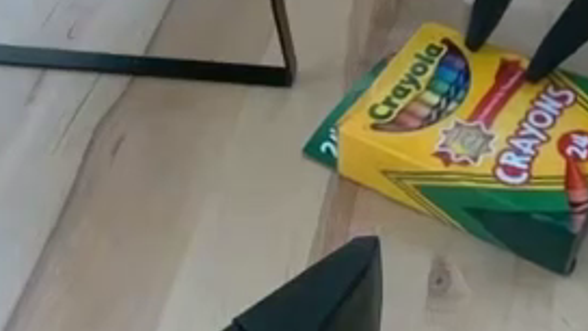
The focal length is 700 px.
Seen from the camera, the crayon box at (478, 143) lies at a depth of 24.7 centimeters.
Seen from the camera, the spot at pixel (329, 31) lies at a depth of 33.6 centimeters.
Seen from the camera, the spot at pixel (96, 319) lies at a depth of 25.7 centimeters.
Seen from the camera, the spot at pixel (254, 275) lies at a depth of 25.8 centimeters.
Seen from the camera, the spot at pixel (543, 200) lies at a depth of 23.0 centimeters.
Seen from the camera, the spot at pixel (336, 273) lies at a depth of 9.1 centimeters.
